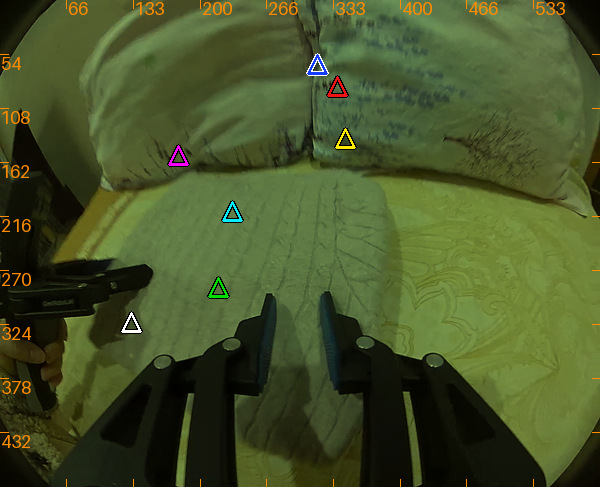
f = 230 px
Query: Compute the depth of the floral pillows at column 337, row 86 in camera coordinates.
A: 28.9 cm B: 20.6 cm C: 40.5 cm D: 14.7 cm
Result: B
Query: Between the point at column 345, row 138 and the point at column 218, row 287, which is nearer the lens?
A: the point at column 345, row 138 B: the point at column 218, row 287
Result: B
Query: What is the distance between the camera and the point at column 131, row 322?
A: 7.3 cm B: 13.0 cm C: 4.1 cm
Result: B
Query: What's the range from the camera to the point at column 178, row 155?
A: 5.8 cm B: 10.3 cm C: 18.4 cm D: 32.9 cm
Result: D
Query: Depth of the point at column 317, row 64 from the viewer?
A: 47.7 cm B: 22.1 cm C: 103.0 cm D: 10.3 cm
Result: B
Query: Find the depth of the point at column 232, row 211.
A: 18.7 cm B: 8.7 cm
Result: A
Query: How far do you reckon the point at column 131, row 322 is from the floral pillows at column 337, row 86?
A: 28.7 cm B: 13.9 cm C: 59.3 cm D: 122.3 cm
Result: A
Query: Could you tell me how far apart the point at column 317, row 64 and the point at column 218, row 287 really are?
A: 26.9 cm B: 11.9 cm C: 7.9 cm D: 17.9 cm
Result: A
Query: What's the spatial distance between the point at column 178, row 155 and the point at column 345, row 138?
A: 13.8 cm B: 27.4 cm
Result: B
